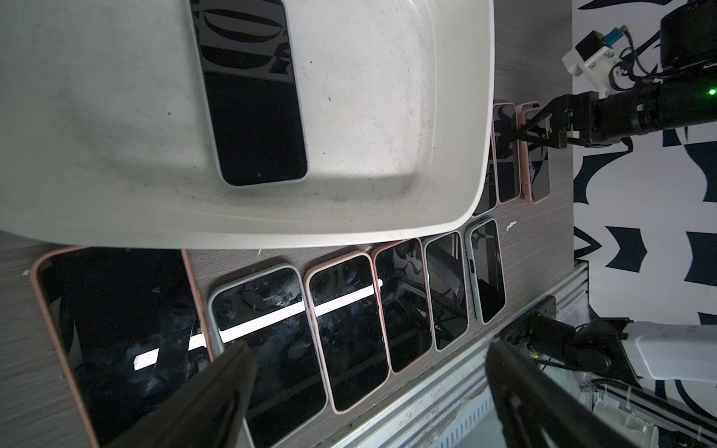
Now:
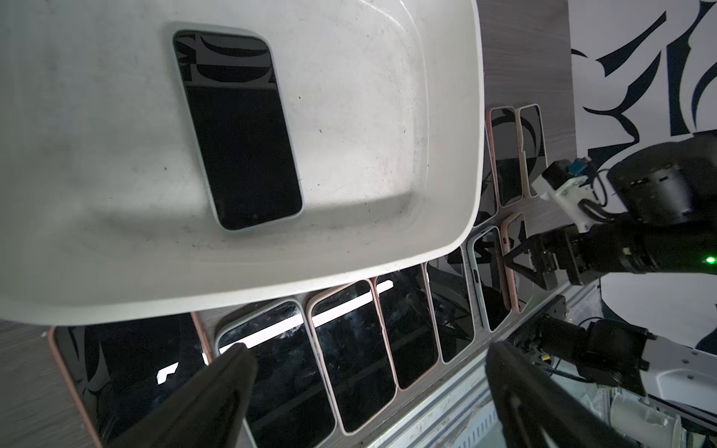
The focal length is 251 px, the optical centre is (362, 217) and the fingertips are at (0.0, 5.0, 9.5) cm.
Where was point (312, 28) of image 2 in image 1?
out of view
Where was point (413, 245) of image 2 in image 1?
[417, 219]
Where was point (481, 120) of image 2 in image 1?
[489, 103]
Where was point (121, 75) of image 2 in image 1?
[130, 9]
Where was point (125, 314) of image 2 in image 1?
[121, 241]
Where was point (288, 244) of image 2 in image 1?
[290, 208]
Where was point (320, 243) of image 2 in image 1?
[323, 211]
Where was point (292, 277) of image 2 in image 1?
[296, 232]
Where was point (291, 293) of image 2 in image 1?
[293, 249]
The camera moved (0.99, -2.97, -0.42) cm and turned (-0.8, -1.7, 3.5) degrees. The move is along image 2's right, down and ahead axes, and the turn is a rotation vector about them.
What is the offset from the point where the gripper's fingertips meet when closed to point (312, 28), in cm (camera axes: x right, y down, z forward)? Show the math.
In image 1: out of view, so can't triangulate
Depth: about 24.0 cm
Right of the camera: about -4.8 cm
Down from the camera: about -16.9 cm
Offset = (right, down, depth) - fingertips = (-4.8, -16.9, 24.0) - (0.0, 5.0, 9.5) = (-4.8, -21.9, 14.5) cm
Is that point where the fingertips would close? no
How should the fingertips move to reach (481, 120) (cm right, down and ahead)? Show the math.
In image 1: (489, 103)
Lens distortion: small
With the camera's turn undone = (489, 103) rotated by (0.8, 1.7, -3.5) degrees = (492, 89)
Shift in y = 89 - 120 = -31 px
Pixels from centre = 89 - 217 = -128 px
Depth = (focal length * move down - pixels from centre * move ahead) / shift = (251 * (-2.97) - (-128) * (-0.42)) / (-31) = (-745.47 - 53.76) / (-31) = -799.23 / (-31) = 25.8 cm
Right of the camera: about 12.3 cm
Down from the camera: about -9.3 cm
Offset = (right, down, depth) - fingertips = (12.3, -9.3, 25.8) - (0.0, 5.0, 9.5) = (12.3, -14.3, 16.3) cm
Is that point where the fingertips would close? no
